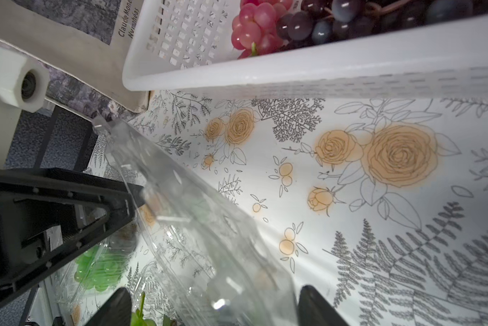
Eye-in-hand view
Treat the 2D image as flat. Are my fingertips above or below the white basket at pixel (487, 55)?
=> Below
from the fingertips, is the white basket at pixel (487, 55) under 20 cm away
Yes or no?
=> Yes
